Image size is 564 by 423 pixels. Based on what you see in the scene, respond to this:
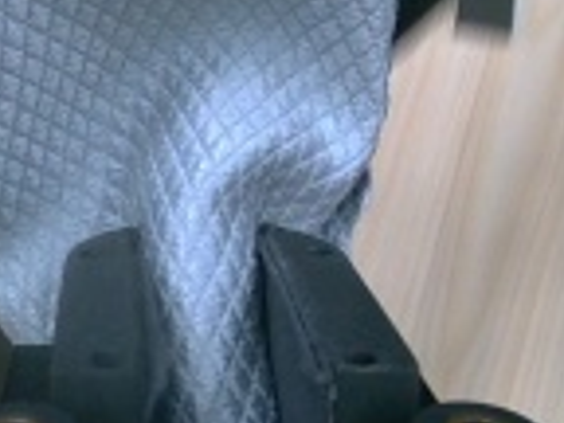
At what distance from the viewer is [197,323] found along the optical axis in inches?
3.39

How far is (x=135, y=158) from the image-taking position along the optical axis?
9.4cm

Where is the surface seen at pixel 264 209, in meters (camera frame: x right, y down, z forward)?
(-0.002, 0.000, 0.096)

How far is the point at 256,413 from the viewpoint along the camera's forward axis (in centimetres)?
8.5

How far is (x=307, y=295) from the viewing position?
0.275 feet

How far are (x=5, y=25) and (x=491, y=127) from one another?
9.62 inches

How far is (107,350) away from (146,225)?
22mm

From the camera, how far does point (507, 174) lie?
29.7 cm

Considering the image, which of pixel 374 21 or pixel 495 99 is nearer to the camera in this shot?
pixel 374 21

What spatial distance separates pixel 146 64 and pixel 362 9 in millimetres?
24

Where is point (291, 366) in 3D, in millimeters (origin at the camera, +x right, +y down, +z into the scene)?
(1, 15, 82)

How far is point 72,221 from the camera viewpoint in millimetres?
95

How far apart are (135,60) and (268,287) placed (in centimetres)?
2.8

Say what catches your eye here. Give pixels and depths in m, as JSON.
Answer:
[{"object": "waffle-textured cloth", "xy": [131, 33], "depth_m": 0.090}]

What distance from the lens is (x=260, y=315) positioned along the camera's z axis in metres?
0.090

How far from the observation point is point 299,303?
0.082 m

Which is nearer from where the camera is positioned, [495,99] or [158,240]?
[158,240]

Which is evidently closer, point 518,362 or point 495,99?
point 518,362
